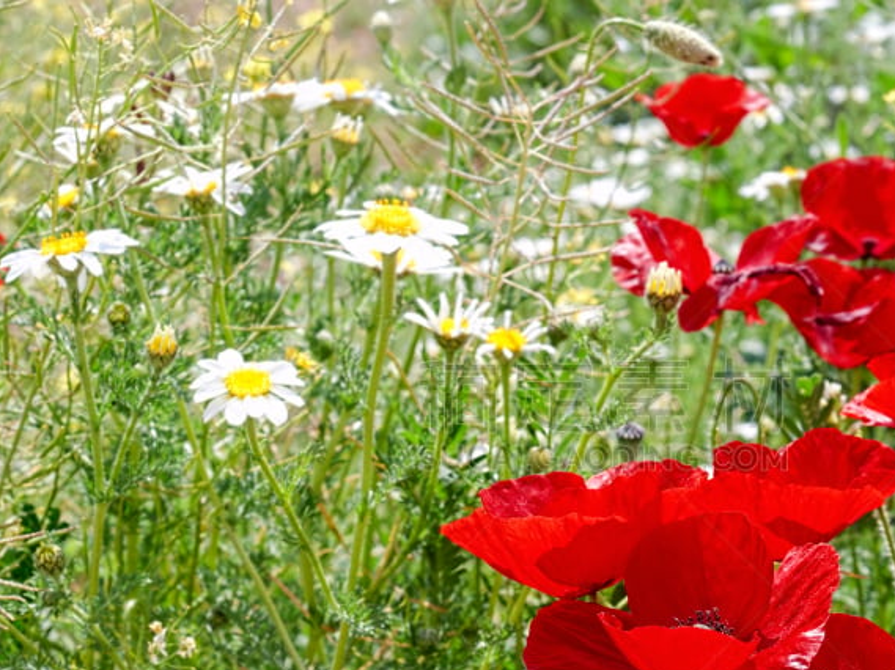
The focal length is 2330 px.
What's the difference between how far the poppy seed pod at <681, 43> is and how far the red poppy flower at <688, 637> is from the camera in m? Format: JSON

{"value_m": 0.174}

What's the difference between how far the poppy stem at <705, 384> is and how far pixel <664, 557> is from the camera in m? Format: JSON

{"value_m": 0.188}

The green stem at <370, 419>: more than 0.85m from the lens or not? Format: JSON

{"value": false}

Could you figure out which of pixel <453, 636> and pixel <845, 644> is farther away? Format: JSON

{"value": "pixel <453, 636>"}

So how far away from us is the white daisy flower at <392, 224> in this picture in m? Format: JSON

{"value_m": 0.638}

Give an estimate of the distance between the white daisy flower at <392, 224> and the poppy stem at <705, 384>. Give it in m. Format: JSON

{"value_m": 0.127}

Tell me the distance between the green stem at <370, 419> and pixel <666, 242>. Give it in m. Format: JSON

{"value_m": 0.114}

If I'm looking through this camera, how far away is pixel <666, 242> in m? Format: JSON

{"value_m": 0.688}

